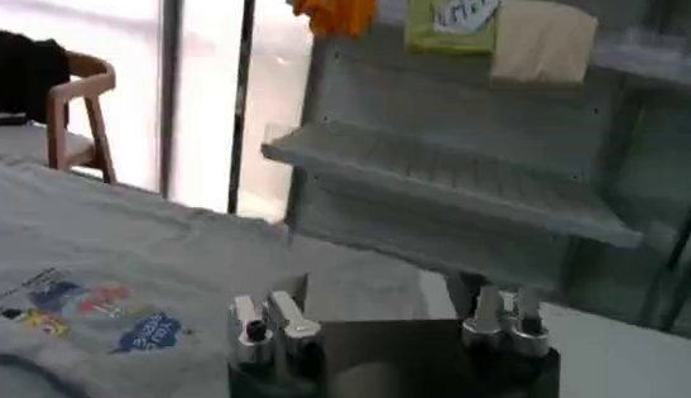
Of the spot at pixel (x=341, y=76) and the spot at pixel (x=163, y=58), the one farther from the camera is the spot at pixel (x=163, y=58).
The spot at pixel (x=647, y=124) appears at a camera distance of 1.06 meters.
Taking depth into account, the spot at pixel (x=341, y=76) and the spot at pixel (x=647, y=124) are 0.87 meters apart.
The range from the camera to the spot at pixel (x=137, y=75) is 1.80 meters.
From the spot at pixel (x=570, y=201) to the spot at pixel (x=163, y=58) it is 1.57 meters.
